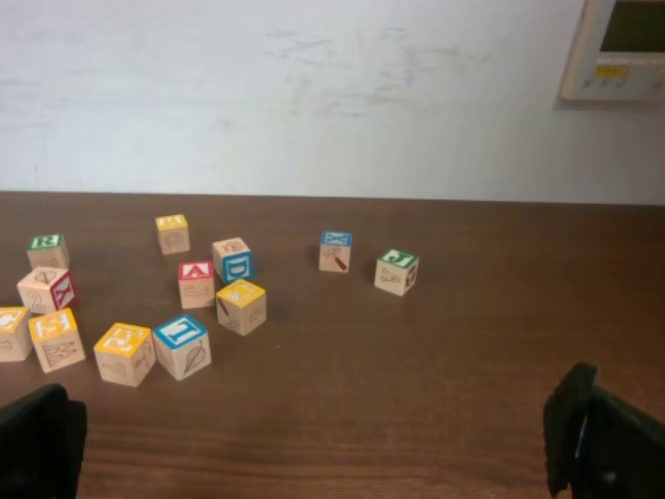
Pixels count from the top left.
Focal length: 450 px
Input: Planning a pinch grasp: is the block located at (125, 345) narrower than the 3 centimetres finger gap? True or false?
Output: false
Input: What is the distance between the camera and the block located at (125, 345), in cm? A rough figure will do. Don't use digits.
Output: thirty-two centimetres
